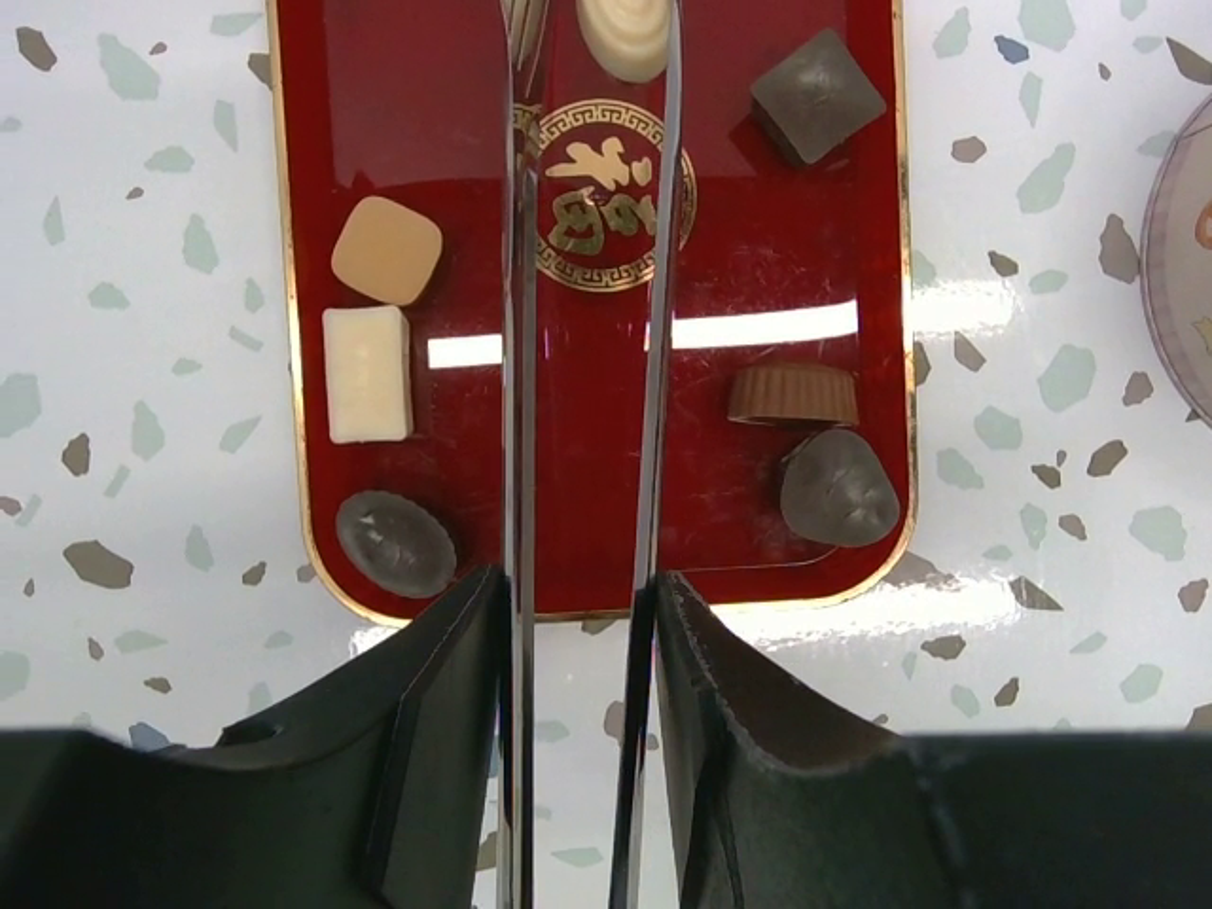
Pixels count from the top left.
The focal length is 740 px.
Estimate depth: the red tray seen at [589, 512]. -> Seen from the camera, the red tray seen at [589, 512] lies at a depth of 22 cm.
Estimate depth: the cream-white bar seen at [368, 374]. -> Seen from the camera, the cream-white bar seen at [368, 374] lies at a depth of 20 cm.
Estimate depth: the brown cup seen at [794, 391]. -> Seen from the camera, the brown cup seen at [794, 391] lies at a depth of 19 cm.
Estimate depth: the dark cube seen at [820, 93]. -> Seen from the camera, the dark cube seen at [820, 93] lies at a depth of 19 cm.
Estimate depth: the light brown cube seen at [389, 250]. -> Seen from the camera, the light brown cube seen at [389, 250] lies at a depth of 20 cm.
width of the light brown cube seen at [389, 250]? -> The physical width of the light brown cube seen at [389, 250] comes out to 3 cm.
